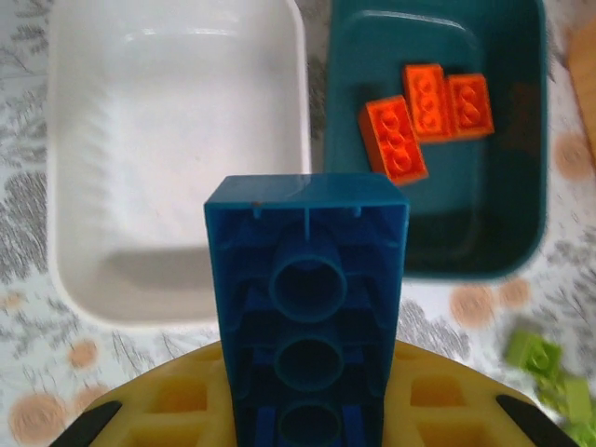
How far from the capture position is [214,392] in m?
0.067

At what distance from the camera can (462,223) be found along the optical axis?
31.7 cm

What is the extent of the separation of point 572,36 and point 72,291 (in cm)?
47.5

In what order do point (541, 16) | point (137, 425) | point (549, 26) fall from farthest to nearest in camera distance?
point (549, 26) → point (541, 16) → point (137, 425)

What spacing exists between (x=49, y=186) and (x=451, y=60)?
335mm

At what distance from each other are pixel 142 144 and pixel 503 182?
11.65 inches

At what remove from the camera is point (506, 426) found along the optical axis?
55 millimetres

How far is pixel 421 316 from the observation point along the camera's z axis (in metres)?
0.310

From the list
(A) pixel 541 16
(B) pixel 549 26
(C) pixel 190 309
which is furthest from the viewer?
(B) pixel 549 26

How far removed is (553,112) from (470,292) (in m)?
0.190

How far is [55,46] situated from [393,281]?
269 millimetres

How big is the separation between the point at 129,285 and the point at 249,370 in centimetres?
24.1

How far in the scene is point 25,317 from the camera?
275mm

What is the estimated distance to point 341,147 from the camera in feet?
1.013

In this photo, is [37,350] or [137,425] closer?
[137,425]

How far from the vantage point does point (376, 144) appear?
0.284 m

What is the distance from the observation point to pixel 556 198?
33.3cm

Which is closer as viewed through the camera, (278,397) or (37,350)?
(278,397)

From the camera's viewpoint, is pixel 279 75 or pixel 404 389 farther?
pixel 279 75

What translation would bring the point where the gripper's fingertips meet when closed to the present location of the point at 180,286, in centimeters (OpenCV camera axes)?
(-9.8, 1.5, 19.4)

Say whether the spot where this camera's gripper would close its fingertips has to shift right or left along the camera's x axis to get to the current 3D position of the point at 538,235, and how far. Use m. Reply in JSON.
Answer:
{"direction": "right", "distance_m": 0.167}

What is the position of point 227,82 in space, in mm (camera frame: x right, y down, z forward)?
(-61, -118, 300)

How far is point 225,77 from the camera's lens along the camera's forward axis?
300mm

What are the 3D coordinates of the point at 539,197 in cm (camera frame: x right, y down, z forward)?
(17.3, -1.9, 26.0)

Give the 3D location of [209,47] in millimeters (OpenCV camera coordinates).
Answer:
(-75, -144, 295)

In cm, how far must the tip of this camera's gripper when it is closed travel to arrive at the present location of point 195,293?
21.2

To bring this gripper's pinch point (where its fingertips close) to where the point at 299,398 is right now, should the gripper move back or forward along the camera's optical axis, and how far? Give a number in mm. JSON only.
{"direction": "back", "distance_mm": 21}
